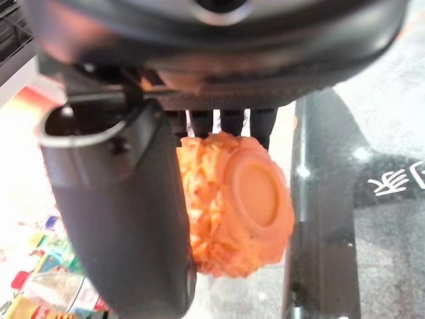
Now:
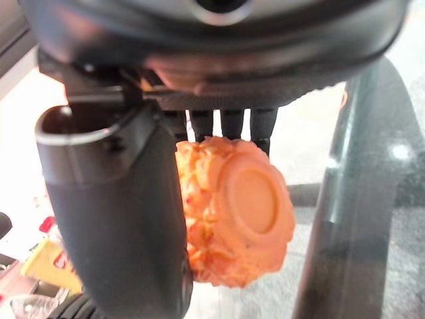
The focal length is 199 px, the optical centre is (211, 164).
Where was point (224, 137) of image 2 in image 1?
moved
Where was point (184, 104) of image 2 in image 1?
on the gripper
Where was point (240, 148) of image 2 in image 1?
moved
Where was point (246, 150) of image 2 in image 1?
moved
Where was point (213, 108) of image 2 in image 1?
on the gripper
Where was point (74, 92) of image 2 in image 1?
on the gripper
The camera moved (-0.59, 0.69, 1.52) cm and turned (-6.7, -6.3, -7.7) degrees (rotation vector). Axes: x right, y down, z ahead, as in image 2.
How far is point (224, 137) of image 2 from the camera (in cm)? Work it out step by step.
Same point in image 1: it moved, so can't triangulate
Depth ≈ 11.6 cm
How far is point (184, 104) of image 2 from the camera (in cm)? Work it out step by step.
Same point in image 1: it moves with the camera, so can't triangulate
Depth ≈ 8.2 cm
